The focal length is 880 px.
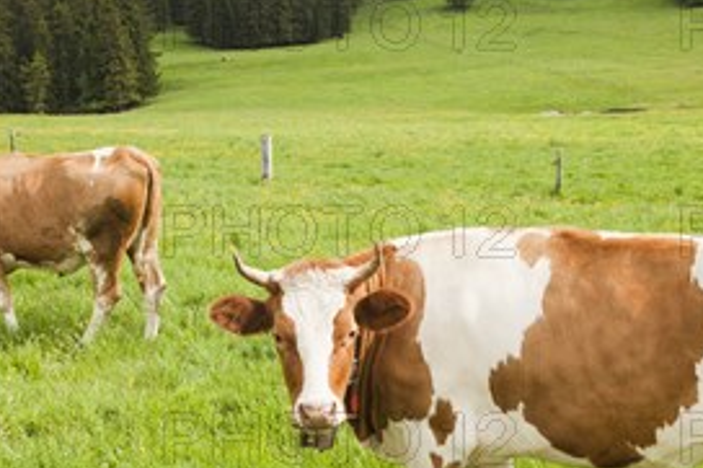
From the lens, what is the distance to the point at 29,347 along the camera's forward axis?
8628 mm

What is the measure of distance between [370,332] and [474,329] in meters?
0.55

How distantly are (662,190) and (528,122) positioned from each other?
77.8 feet

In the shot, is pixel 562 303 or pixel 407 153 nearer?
pixel 562 303

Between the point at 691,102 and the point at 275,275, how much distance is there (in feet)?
177

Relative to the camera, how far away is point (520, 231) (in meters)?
4.80

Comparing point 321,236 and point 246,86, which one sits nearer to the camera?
point 321,236

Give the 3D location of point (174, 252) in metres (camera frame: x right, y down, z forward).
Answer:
(-2.59, 0.29, 13.28)

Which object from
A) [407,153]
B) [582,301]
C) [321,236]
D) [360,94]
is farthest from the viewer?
[360,94]

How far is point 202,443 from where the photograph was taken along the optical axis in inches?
250

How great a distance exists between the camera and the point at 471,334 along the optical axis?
447 cm

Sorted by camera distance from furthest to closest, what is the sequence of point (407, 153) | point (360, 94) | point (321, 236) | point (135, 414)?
point (360, 94) → point (407, 153) → point (321, 236) → point (135, 414)

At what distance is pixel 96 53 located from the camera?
69752mm

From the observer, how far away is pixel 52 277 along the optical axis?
1236cm

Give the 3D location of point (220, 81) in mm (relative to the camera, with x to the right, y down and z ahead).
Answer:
(-10660, -12503, 75519)

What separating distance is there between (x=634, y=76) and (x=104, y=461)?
63.4 metres

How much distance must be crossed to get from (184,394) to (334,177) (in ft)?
58.7

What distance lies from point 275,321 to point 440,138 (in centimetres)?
3265

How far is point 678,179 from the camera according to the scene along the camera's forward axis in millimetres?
23716

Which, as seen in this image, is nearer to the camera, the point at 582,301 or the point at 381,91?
the point at 582,301

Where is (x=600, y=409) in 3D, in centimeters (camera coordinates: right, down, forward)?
(124, 87, 424)

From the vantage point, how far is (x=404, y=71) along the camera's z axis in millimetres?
72871

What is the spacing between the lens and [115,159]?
10.1 metres
